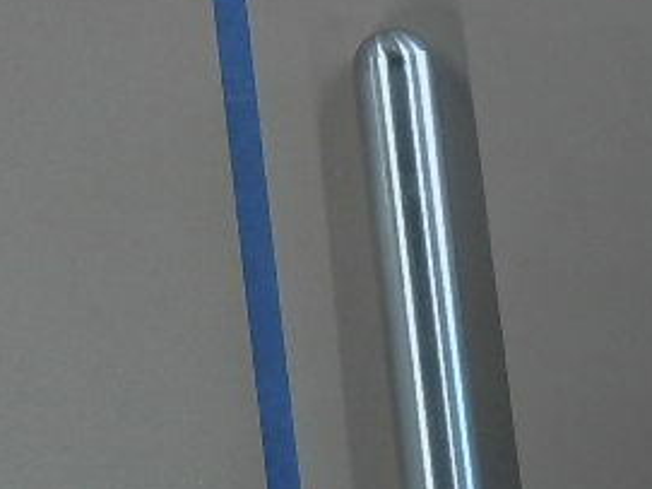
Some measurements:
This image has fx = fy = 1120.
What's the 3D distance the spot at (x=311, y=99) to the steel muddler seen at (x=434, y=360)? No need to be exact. Roughly 3 in in a straight line.
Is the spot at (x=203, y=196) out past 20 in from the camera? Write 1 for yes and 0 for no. 0
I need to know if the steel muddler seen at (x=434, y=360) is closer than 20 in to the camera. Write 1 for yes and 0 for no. 1
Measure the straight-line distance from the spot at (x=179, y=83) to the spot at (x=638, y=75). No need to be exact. Looks like 6 in.
